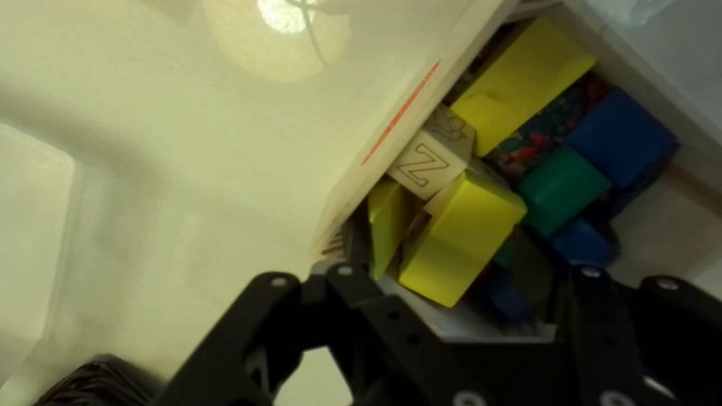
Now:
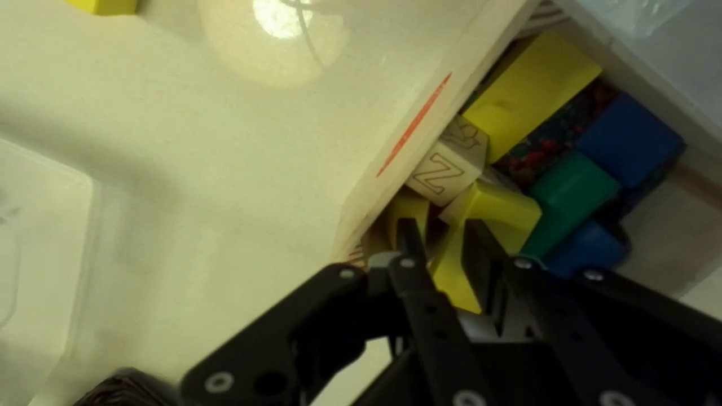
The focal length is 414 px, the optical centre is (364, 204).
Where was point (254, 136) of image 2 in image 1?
[240, 120]
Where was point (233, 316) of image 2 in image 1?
[215, 304]
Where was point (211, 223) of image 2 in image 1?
[194, 208]
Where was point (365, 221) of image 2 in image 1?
[345, 211]
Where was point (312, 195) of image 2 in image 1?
[297, 184]
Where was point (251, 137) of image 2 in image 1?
[237, 121]
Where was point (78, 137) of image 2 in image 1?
[60, 114]
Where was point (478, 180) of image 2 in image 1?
[465, 172]
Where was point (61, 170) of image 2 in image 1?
[41, 148]
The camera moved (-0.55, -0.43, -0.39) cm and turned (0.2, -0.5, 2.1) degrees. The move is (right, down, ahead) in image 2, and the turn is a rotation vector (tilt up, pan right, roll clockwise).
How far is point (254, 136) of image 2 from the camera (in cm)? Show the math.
Same point in image 1: (240, 120)
Lens distortion: small
With the camera's turn undone = (240, 120) rotated by (-0.2, 0.5, -2.1) degrees = (241, 126)
Parallax in x = 241 - 254 = -13 px
Pixels from centre = 241 - 364 = -123 px
Depth = (focal length * move right - pixels from centre * move ahead) / parallax = (414 * (-0.55) - (-123) * (-0.39)) / (-13) = (-227.7 - 47.97) / (-13) = -275.67 / (-13) = 21.2 cm
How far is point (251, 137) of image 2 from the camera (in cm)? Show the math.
Same point in image 1: (237, 121)
Lens distortion: small
With the camera's turn undone = (237, 121) rotated by (-0.2, 0.5, -2.1) degrees = (238, 127)
Parallax in x = 238 - 251 = -13 px
Pixels from centre = 238 - 364 = -126 px
Depth = (focal length * move right - pixels from centre * move ahead) / parallax = (414 * (-0.55) - (-126) * (-0.39)) / (-13) = (-227.7 - 49.14) / (-13) = -276.84 / (-13) = 21.3 cm
